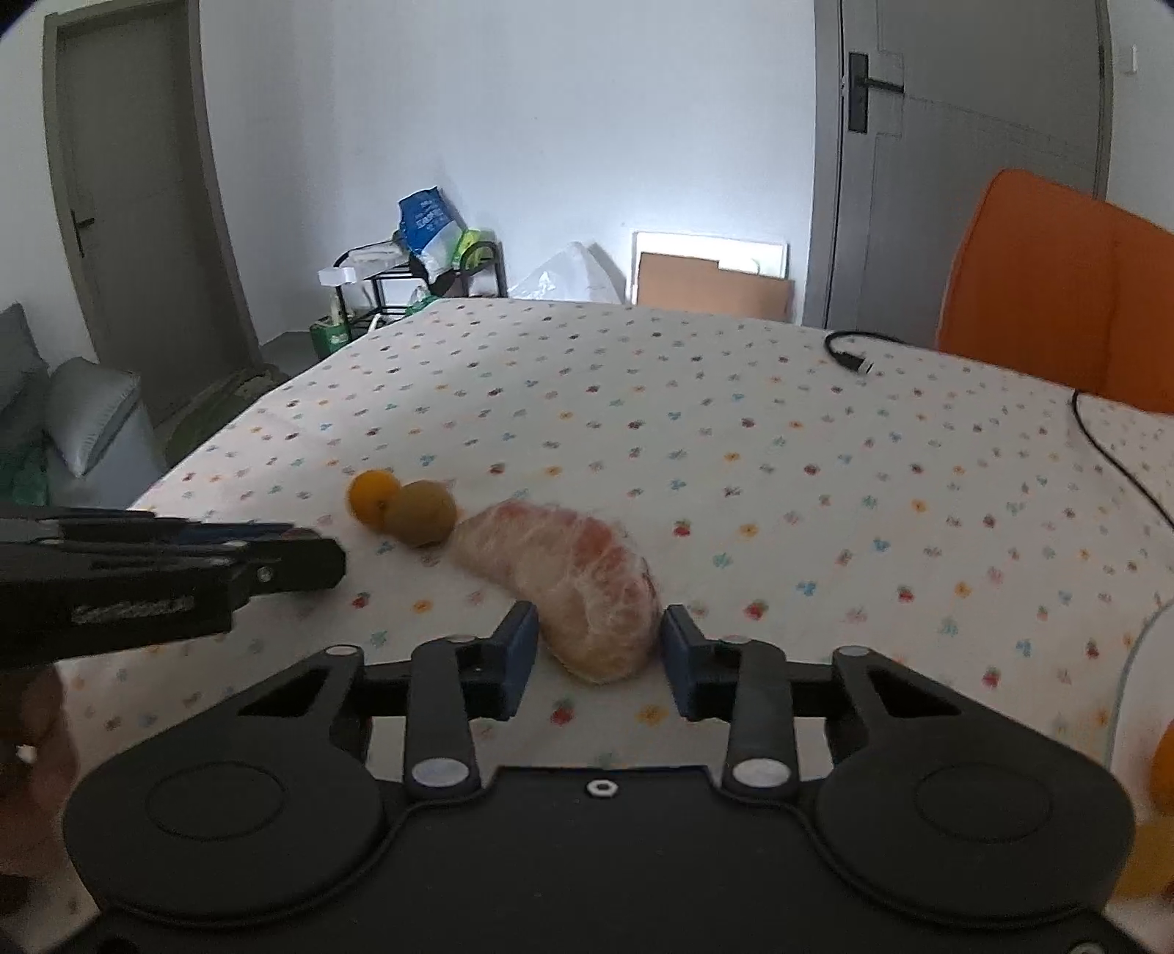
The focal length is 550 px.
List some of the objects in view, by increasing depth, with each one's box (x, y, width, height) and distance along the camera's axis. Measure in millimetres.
brown round fruit: [384, 481, 73, 66]; 199 mm
orange fruit piece: [347, 470, 54, 62]; 207 mm
black cable: [823, 330, 85, 45]; 314 mm
white plastic bag: [510, 242, 112, 63]; 1458 mm
brown cardboard box: [636, 252, 157, 69]; 1523 mm
blue plastic package: [399, 188, 65, 95]; 1559 mm
black metal rack: [334, 241, 173, 100]; 1677 mm

